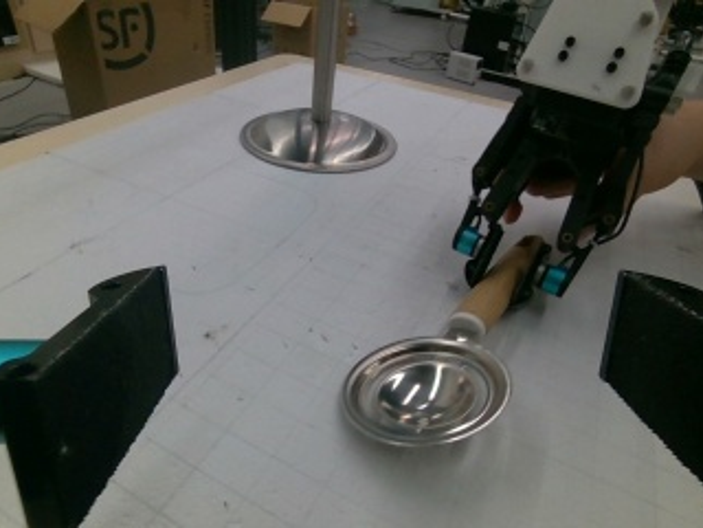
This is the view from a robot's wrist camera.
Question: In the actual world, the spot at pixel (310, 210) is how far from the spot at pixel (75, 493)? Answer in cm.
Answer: 29.8

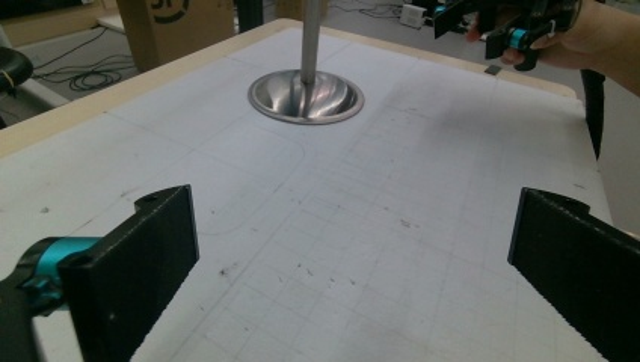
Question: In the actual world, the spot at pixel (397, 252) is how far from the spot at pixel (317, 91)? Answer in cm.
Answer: 24.7

